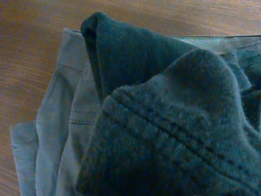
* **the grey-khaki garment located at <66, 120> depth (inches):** 7
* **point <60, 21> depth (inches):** 12
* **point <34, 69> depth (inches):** 11
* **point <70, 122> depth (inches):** 6
